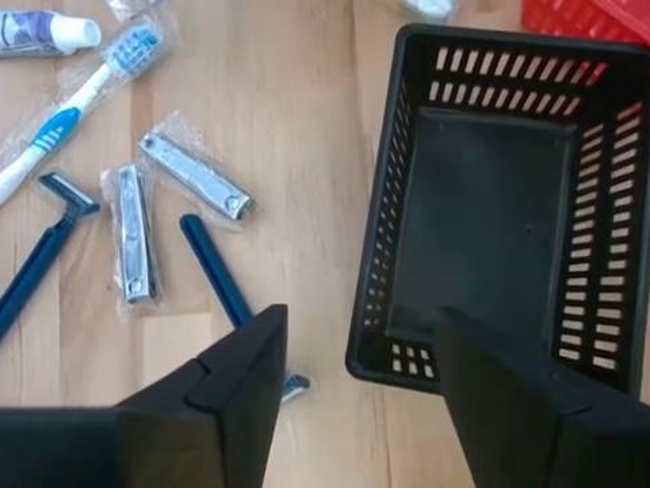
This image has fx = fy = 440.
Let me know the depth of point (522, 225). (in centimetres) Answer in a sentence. The distance between the lens and point (522, 225) is 22.9 centimetres.
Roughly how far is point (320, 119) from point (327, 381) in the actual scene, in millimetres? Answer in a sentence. Point (320, 119) and point (327, 381) sit about 144 millimetres from each other.
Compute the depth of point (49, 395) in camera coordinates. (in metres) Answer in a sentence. The camera is separated from point (49, 395) by 0.249 metres.
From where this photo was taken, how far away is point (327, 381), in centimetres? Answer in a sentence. Looking through the camera, point (327, 381) is about 23.1 centimetres away.
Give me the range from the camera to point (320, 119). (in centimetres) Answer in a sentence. From the lens, point (320, 119) is about 25.0 centimetres away.
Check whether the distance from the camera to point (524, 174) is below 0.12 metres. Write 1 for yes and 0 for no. 0
